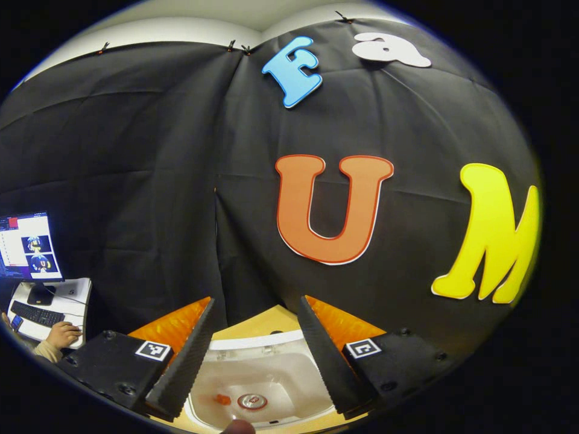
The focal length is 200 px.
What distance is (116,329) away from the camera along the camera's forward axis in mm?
527

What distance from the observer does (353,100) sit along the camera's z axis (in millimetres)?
377

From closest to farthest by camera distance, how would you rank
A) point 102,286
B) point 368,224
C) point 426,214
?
point 426,214 → point 368,224 → point 102,286

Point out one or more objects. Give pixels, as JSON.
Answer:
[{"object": "pop can", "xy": [253, 401]}, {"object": "small orange scrap", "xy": [223, 399]}, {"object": "lit monitor", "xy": [23, 246]}, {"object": "keyboard", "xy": [38, 314]}]

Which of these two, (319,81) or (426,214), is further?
(319,81)

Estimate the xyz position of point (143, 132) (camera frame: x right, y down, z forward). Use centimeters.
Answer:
(-50.4, -35.4, 48.0)

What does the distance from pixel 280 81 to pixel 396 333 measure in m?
0.713

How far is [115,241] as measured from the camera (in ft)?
1.662

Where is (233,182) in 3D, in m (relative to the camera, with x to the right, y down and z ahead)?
(-0.191, -0.135, 0.634)

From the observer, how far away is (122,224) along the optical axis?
0.513m

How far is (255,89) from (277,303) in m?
0.905

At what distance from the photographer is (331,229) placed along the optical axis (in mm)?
458

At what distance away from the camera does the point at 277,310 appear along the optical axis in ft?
2.112

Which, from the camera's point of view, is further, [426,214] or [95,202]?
[95,202]

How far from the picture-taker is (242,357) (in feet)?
0.677

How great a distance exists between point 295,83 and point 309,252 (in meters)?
0.570

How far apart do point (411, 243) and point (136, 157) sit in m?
0.855

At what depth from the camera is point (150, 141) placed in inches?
19.89
